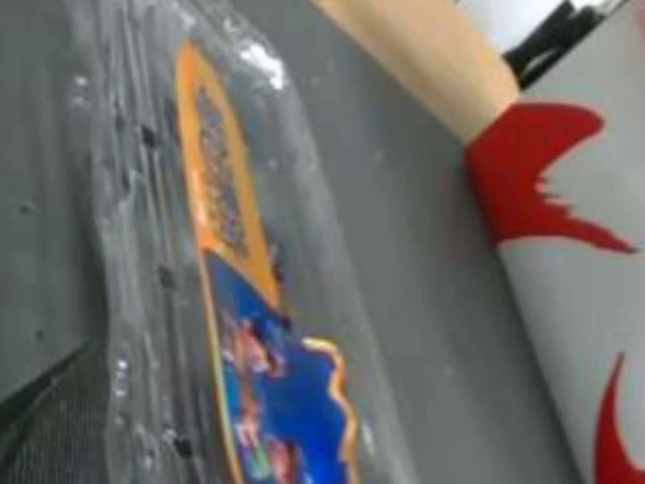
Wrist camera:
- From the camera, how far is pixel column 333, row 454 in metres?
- Roughly 0.208m from the viewpoint.
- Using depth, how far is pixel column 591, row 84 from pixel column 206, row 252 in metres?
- That's roughly 0.341m.
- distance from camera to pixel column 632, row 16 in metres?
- That's 0.457m.
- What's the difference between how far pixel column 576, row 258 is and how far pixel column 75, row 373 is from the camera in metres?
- by 0.337m
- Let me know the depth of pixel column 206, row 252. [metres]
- I'd estimate 0.213m.
